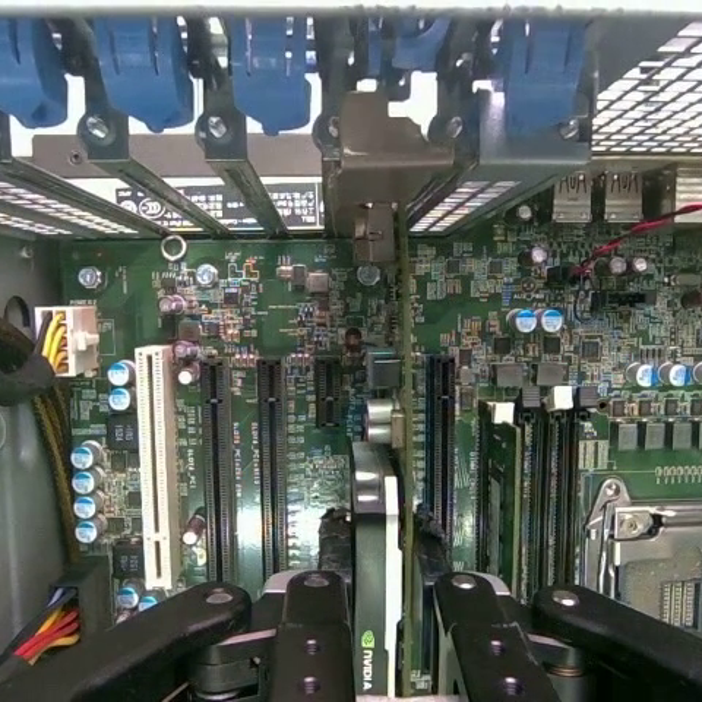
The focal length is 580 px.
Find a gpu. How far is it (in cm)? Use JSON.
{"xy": [379, 527], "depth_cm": 13.7}
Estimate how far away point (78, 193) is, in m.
0.13
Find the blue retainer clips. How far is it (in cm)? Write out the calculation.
Position in the image: (249, 68)
Endpoints: (232, 77), (305, 72)
Apparent span = sqrt((305 - 232)**2 + (77 - 72)**2) = 73 px
Physical span ~ 1.1 cm
Distance = focal length * physical span / apparent span = 580 * 1.1 / 73 = 8.7 cm
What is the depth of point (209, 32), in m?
0.09
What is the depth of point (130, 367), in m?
0.20
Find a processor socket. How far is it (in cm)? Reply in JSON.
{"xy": [682, 565], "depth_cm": 22.0}
